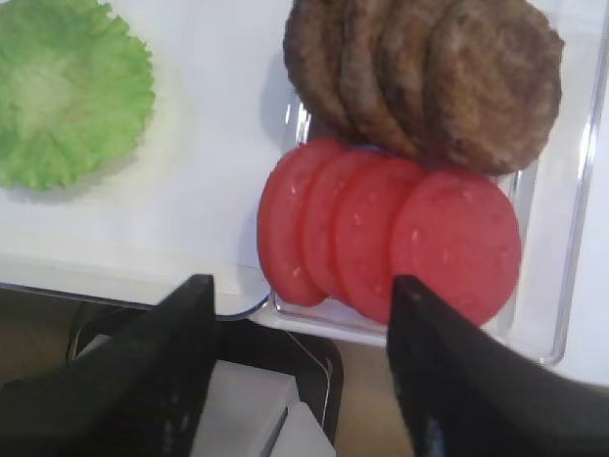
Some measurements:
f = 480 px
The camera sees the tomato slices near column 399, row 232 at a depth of 0.227 metres.
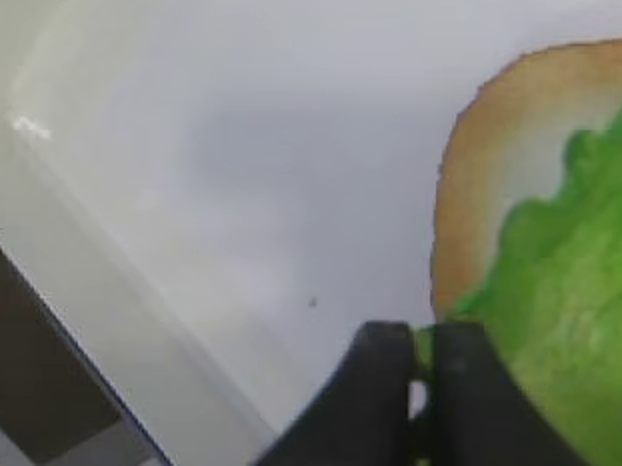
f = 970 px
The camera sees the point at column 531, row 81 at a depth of 0.211 metres.
